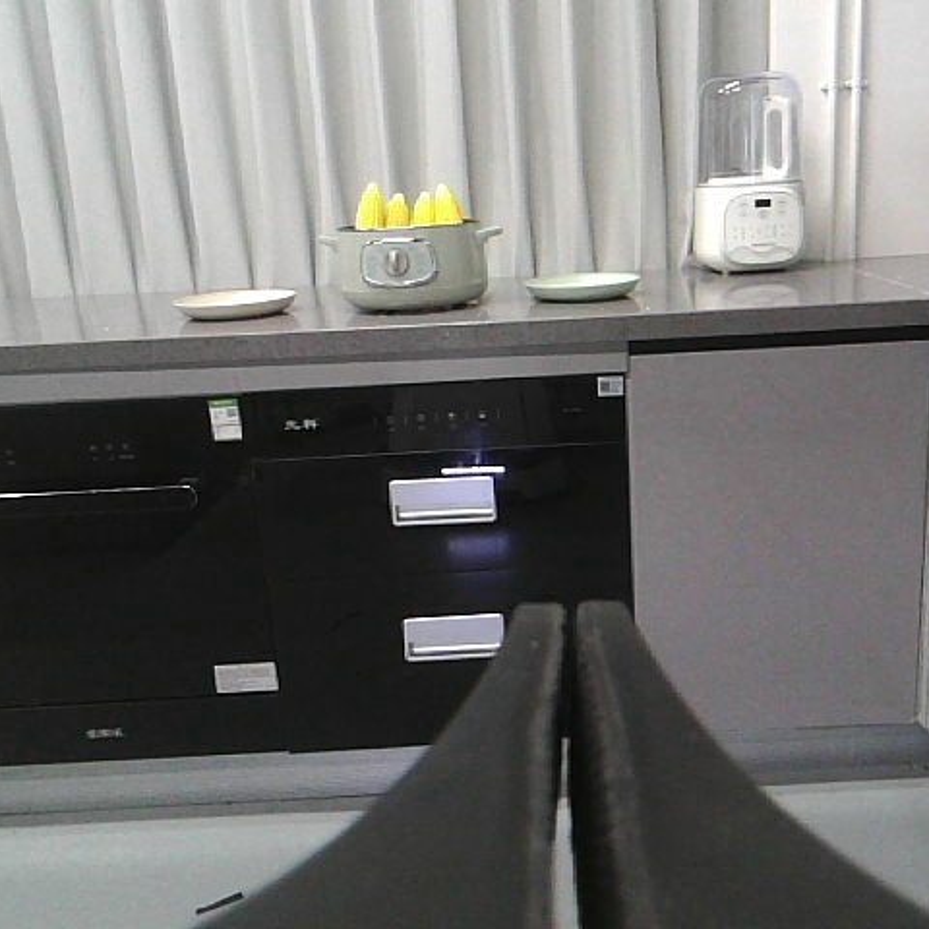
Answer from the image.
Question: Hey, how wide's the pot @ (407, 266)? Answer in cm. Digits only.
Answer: 12.4

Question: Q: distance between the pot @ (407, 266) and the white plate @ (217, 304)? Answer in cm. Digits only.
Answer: 34.9

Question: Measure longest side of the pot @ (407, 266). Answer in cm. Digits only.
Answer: 23.6

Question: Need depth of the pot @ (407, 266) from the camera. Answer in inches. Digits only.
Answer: 58.2

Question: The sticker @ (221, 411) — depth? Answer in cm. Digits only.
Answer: 144.7

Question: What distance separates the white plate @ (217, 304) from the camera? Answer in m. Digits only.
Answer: 1.587

